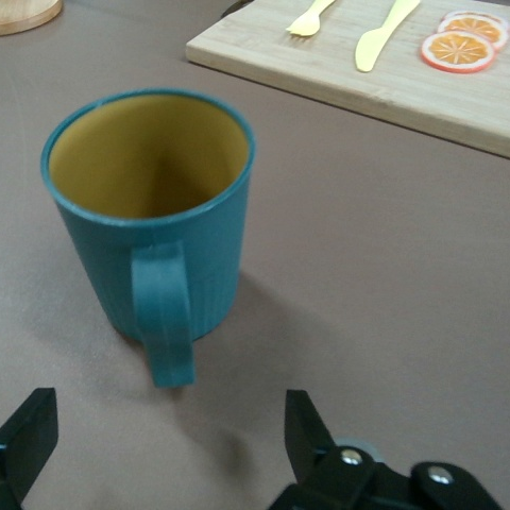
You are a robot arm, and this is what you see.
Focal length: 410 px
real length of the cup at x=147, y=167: 117 mm
